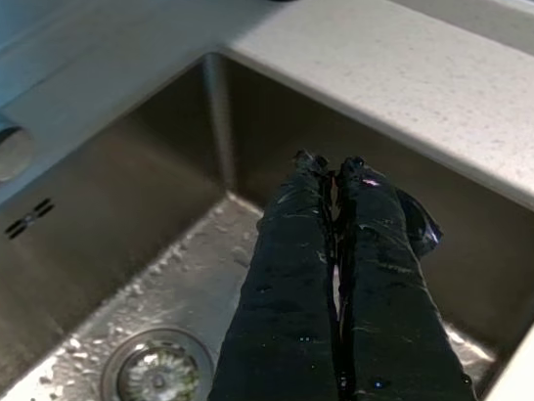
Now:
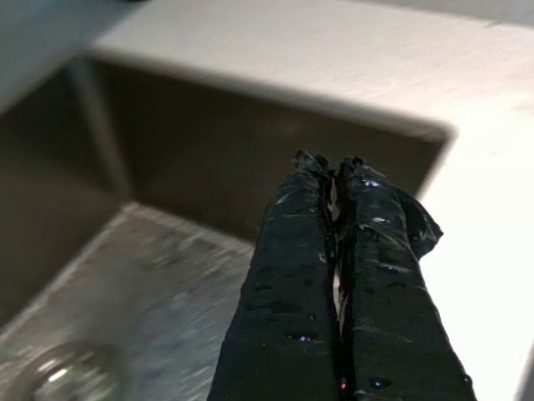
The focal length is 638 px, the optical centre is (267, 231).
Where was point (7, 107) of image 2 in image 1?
[142, 103]
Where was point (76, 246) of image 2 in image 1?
[177, 230]
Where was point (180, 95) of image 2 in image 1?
[311, 116]
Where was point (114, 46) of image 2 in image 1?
[251, 52]
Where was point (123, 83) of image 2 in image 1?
[254, 89]
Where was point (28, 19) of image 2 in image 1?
[167, 2]
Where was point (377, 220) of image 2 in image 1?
on the gripper
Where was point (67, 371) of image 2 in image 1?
[157, 356]
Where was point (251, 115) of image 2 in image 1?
[381, 154]
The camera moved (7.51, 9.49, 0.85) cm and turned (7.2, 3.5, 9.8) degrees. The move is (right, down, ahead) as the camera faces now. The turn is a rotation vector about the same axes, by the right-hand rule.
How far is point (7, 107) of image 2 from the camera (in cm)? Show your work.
In image 1: (142, 103)
Lens distortion: small
With the camera's turn undone = (142, 103) rotated by (-7.2, -3.5, -9.8) degrees = (90, 209)
Shift in y = 209 - 107 = 102 px
Pixels from centre = 209 - 231 = -22 px
Depth = (focal length * move down - pixels from centre * move ahead) / shift = (638 * 9.49 - (-22) * 0.85) / 102 = (6054.62 - (-18.7)) / 102 = 6073.32 / 102 = 59.5 cm
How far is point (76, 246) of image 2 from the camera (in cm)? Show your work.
In image 1: (177, 230)
Lens distortion: small
With the camera's turn undone = (177, 230) rotated by (-7.2, -3.5, -9.8) degrees = (144, 330)
Shift in y = 330 - 246 = 84 px
Pixels from centre = 330 - 231 = 99 px
Depth = (focal length * move down - pixels from centre * move ahead) / shift = (638 * 9.49 - 99 * 0.85) / 84 = (6054.62 - 84.15) / 84 = 5970.47 / 84 = 71.1 cm
